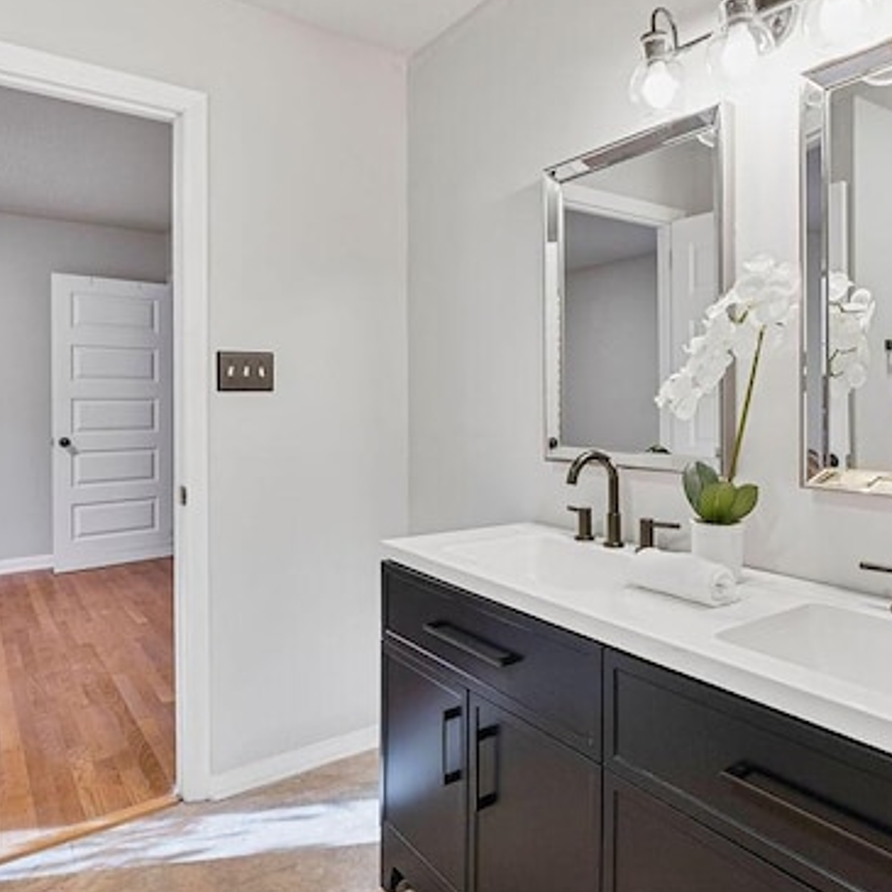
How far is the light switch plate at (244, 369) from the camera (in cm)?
239.2
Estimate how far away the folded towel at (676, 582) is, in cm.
136.7
